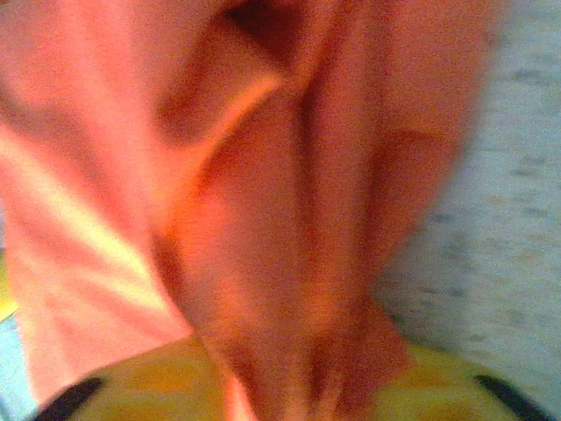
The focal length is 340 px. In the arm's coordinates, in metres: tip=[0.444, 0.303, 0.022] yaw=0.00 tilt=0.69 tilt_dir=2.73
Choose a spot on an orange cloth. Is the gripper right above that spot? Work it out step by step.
Orange cloth: pixel (229, 162)
Where the gripper would land: (286, 341)
Offset right in the image ~ -0.008 m
Offset up in the image ~ 0.049 m
Image right, in the arm's axes = (cos(yaw), sin(yaw)) = (cos(0.00), sin(0.00)) = (1.000, 0.000)
Image up, in the arm's axes = (-sin(yaw), cos(yaw)) = (0.000, 1.000)
Move = offset right * image right + offset up * image up = -0.008 * (1.000, 0.000) + 0.049 * (0.000, 1.000) = (-0.008, 0.049) m
Target = tip + move = (0.444, 0.303) + (-0.008, 0.049) = (0.436, 0.352) m
Distance to move = sqrt((-0.008)**2 + 0.049**2) = 0.050 m
Lined up (within 0.02 m)? 0.050 >= 0.02, so no
